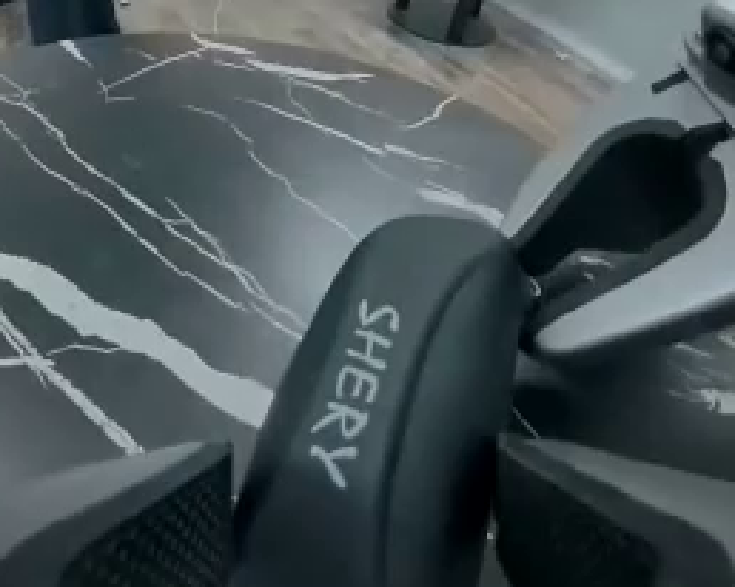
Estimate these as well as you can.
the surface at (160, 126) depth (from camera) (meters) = 0.23
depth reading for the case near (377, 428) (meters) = 0.09
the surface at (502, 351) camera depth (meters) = 0.11
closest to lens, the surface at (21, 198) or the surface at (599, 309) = surface at (599, 309)
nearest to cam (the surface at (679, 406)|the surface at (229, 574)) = surface at (229, 574)
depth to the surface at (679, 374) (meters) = 0.19
